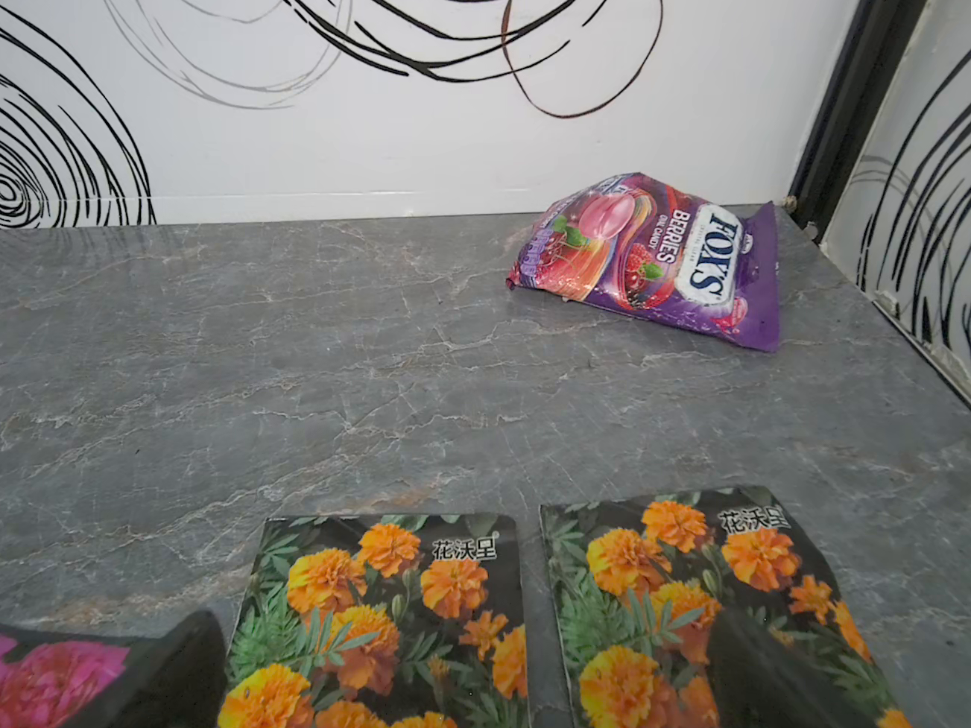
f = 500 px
L/R of the flower-field packet near 376,699 w.r.t. gripper:
Left.
Gripper-view vertical move to the flower-field packet near 376,699:
Down.
forward reach from fingertips to the flower-field packet near 376,699:
4.3 cm.
